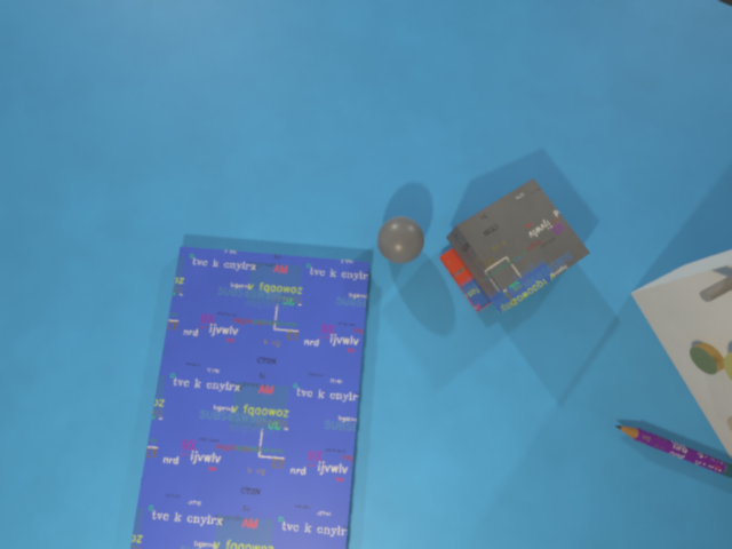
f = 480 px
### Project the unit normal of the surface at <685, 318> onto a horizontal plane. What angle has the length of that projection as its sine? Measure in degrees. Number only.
90

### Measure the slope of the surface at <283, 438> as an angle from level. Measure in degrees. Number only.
0

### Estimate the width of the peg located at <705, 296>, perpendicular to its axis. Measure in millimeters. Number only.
8

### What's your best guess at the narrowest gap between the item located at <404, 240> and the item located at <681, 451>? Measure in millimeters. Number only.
211

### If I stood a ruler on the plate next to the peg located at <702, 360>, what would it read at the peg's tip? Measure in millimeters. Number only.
7

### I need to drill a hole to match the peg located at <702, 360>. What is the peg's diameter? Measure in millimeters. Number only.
23

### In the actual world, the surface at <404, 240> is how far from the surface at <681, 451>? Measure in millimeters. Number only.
277

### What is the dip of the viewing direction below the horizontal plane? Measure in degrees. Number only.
78

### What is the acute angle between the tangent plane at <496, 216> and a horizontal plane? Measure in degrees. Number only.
8

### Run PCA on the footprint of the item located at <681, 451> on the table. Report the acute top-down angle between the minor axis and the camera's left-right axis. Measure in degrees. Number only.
73

